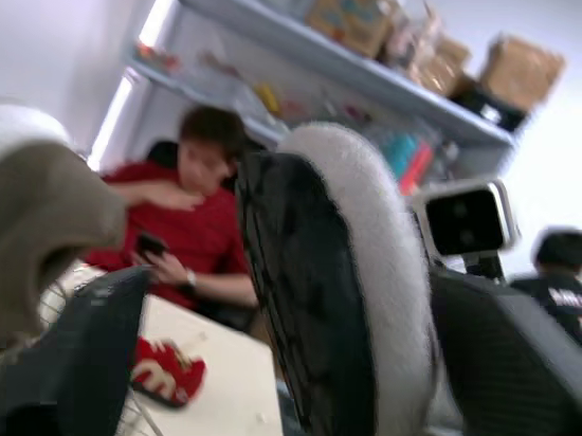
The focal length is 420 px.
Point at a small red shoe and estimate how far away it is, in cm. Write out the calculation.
Location: (166, 376)
Endpoints: (152, 398), (176, 348)
Size in pixels = sqrt((176 - 152)**2 + (398 - 348)**2) = 55 px
True size ~ 6.9 cm
Distance from the camera = focal length * true size / size in pixels = 420 * 6.9 / 55 = 52.7 cm
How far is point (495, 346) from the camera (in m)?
0.072
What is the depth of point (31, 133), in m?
0.226
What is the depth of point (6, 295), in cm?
20.1
